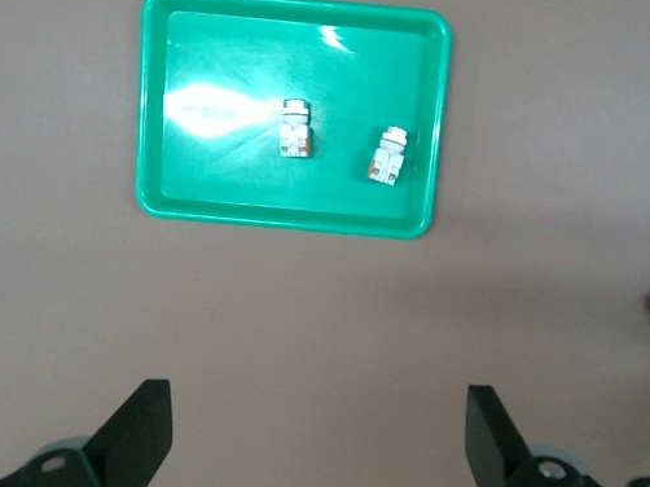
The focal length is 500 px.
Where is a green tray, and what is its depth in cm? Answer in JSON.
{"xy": [218, 172], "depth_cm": 58.8}
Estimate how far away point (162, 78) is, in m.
0.570
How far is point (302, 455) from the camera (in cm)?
63.8
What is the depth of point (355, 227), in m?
0.580
